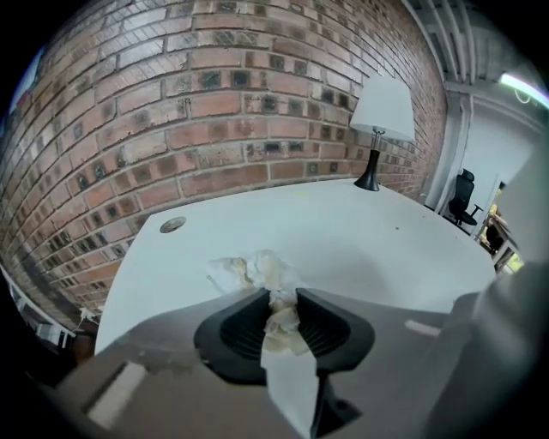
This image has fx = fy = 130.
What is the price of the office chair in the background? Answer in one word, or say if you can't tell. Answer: I can't tell the price of the office chair from the photo.
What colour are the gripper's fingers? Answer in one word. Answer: Black
What's the length of the vector from pixel (280, 165) to pixel (298, 131), in cm? Number only. Answer: 11.2
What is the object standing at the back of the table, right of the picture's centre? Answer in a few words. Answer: A table lamp
